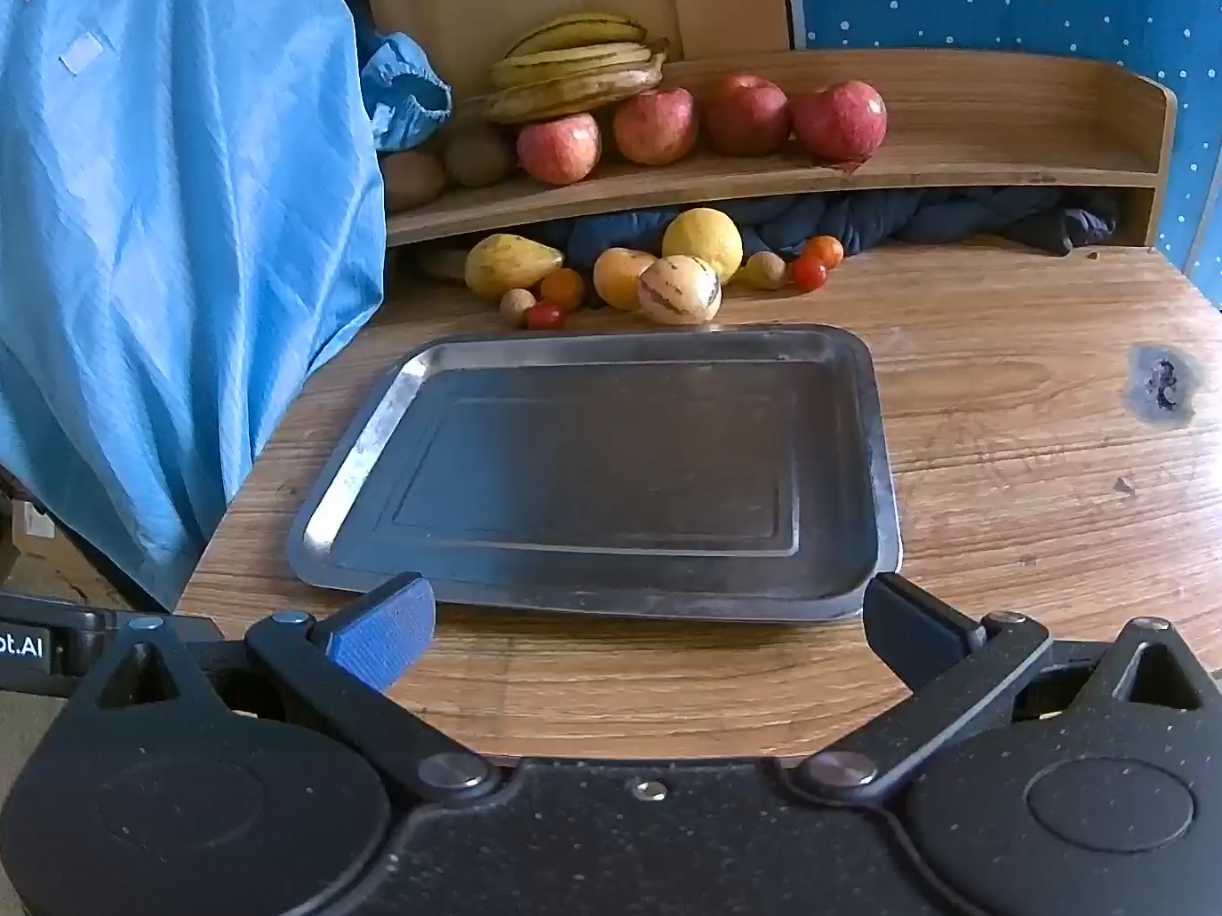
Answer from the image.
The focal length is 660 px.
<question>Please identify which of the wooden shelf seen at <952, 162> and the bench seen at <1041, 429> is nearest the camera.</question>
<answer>The bench sits closer.</answer>
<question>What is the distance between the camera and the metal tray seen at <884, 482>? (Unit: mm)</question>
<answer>That's 298 millimetres.</answer>
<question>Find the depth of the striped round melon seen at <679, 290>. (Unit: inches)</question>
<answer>The striped round melon seen at <679, 290> sits about 16.0 inches away.</answer>
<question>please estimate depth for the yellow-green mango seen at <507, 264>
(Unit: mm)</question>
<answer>The camera is 473 millimetres from the yellow-green mango seen at <507, 264>.</answer>
